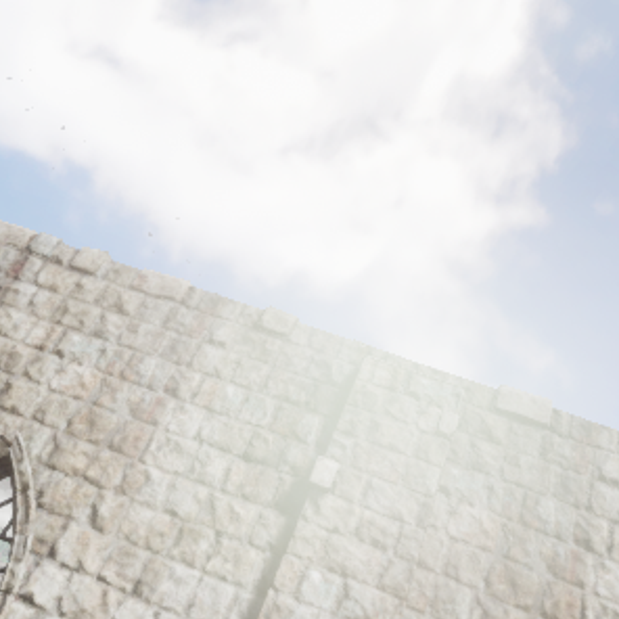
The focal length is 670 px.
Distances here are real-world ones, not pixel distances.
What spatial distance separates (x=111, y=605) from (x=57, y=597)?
557mm

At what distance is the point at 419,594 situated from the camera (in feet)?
22.7

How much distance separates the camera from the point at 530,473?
302 inches

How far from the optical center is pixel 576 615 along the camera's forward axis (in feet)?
22.4

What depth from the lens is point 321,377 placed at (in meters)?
8.46

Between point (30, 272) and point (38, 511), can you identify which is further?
point (30, 272)

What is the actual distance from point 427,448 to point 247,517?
2.11 meters

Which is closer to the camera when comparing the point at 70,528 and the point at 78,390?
the point at 70,528

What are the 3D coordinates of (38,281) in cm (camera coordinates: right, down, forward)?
(-365, -39, 937)

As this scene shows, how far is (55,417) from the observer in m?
8.17

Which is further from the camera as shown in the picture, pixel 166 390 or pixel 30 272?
pixel 30 272

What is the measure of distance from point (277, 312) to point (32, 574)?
398cm

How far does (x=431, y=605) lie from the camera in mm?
6869

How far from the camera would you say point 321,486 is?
7220 mm

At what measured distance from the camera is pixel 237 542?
23.9 ft

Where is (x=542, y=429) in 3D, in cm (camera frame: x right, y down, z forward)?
(285, 146, 803)

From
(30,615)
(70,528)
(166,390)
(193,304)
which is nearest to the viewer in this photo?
(30,615)

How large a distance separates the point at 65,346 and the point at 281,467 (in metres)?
3.23

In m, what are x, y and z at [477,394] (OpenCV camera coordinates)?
(2.14, 1.06, 8.35)

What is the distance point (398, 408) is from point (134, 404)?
3138 millimetres

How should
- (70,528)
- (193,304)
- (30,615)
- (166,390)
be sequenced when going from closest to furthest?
1. (30,615)
2. (70,528)
3. (166,390)
4. (193,304)

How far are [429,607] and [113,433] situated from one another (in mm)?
3973

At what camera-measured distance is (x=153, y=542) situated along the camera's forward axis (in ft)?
24.0
